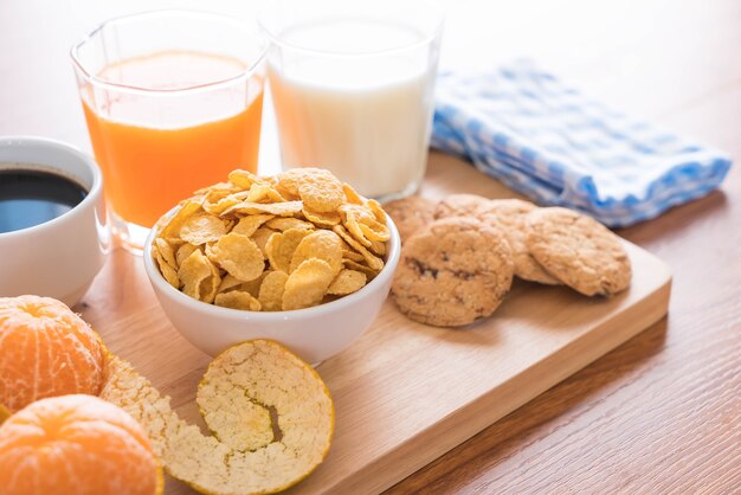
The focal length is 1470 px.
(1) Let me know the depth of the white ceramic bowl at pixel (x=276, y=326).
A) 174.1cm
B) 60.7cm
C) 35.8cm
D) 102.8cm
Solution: B
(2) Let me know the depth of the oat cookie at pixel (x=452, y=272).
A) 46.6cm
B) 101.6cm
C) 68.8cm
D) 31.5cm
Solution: C
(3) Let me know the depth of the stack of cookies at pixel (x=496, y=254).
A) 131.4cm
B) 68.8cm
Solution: B
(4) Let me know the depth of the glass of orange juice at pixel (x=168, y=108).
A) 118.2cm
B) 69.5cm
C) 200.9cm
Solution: B
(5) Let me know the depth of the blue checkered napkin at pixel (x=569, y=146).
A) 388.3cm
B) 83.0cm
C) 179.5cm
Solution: B
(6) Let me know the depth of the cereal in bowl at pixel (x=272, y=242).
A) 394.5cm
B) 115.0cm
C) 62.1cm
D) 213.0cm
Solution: C
